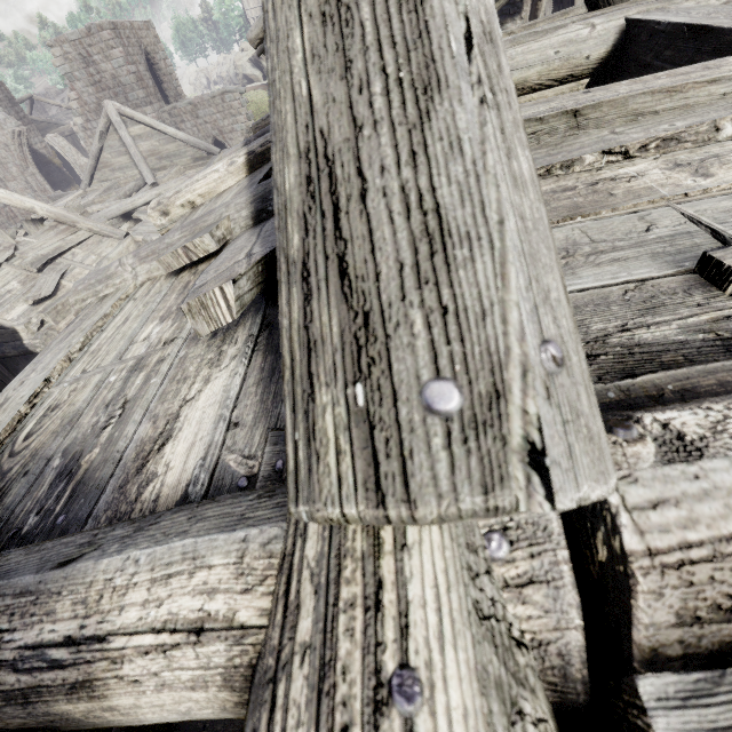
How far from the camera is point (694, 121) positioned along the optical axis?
1.58 m

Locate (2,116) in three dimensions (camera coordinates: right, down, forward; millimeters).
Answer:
(-24448, -16825, 24641)

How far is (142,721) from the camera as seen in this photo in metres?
0.71

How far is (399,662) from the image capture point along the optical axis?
369 millimetres

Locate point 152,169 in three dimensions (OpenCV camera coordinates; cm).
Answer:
(-1151, -1058, 1975)

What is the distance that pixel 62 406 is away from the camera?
1.67 metres

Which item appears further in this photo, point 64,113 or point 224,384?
point 64,113

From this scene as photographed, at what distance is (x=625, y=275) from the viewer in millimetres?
1104

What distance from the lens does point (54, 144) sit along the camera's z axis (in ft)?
83.8

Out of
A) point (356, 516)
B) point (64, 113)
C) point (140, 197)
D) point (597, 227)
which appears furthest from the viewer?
point (64, 113)

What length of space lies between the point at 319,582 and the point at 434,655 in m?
0.16

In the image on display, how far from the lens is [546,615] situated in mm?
432

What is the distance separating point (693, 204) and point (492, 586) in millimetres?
1558

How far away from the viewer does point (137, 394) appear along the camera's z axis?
1.45 meters

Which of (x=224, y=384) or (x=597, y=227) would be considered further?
(x=597, y=227)

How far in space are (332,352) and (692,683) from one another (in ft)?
1.60

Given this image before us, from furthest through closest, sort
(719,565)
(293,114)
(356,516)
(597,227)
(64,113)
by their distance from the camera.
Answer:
1. (64,113)
2. (597,227)
3. (293,114)
4. (719,565)
5. (356,516)

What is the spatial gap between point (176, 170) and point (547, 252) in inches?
926

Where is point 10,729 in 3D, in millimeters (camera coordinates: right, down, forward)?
(-769, 786, 792)

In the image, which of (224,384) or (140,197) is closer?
(224,384)

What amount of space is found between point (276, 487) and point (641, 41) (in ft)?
15.2

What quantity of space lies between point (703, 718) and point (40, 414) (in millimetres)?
2286

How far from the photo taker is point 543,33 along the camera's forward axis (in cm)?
445
